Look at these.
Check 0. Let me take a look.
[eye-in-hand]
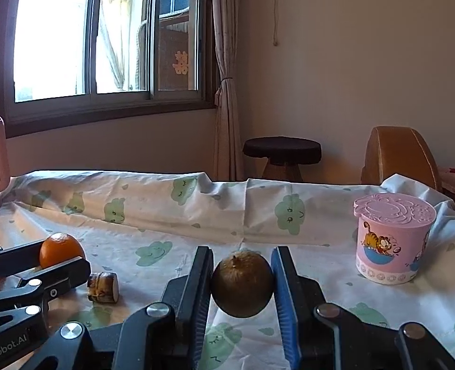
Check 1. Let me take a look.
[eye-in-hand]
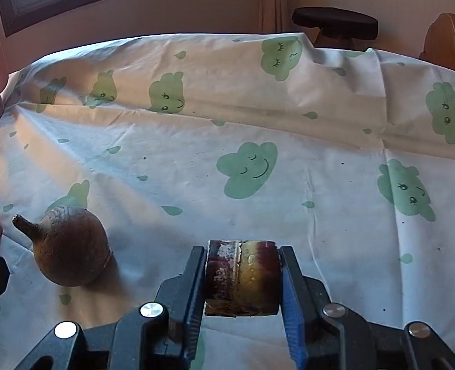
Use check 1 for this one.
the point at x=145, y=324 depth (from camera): 0.2 ft
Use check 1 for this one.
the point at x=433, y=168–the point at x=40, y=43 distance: 4.3 ft
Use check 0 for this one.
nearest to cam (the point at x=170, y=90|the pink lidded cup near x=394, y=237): the pink lidded cup near x=394, y=237
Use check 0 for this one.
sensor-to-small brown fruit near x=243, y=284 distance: 0.3 ft
